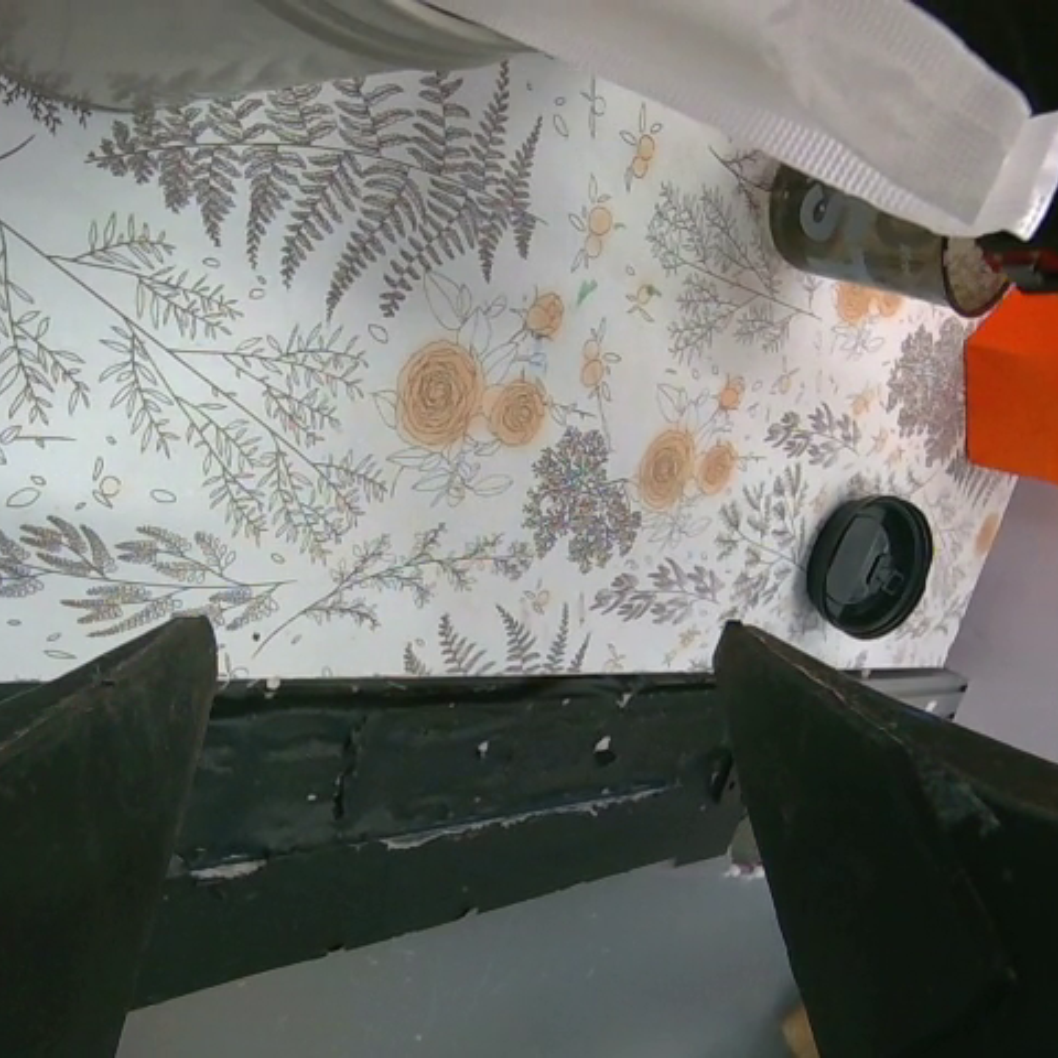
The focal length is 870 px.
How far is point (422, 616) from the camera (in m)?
0.350
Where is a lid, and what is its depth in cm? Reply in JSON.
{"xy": [871, 556], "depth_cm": 55.7}
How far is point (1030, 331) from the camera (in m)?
0.575
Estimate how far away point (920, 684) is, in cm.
73.7
